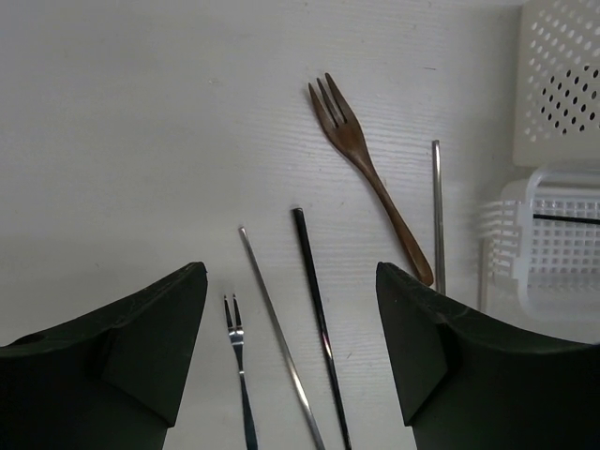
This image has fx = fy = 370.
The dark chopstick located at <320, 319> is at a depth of 10 inches.
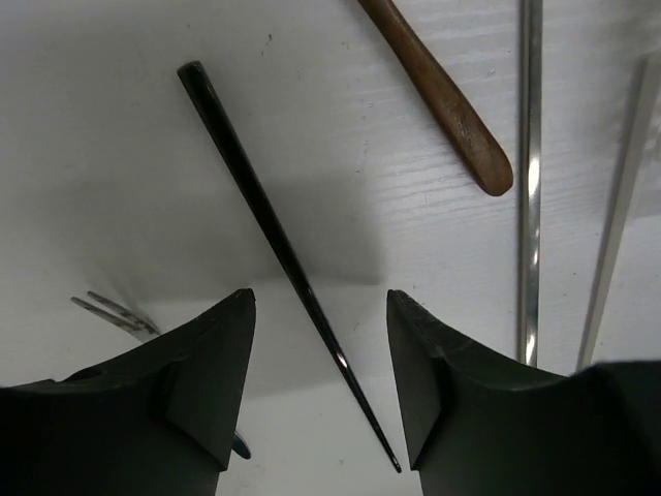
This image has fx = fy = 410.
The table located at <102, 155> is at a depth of 5 inches.
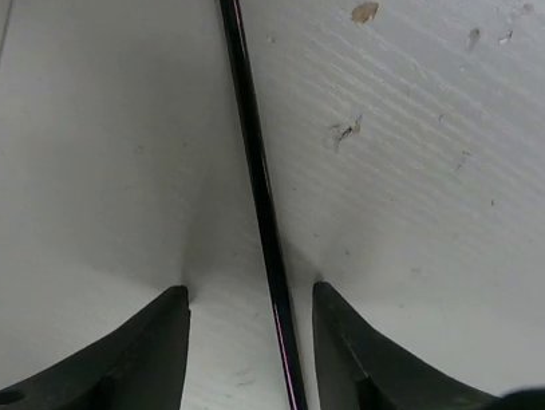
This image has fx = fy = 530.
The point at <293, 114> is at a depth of 5 inches.
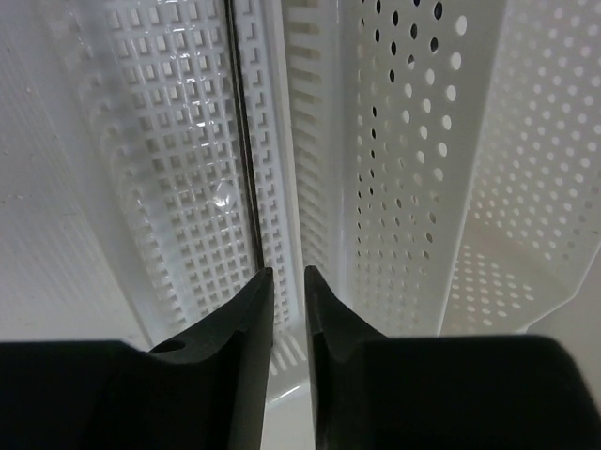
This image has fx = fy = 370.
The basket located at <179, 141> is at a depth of 7 inches.
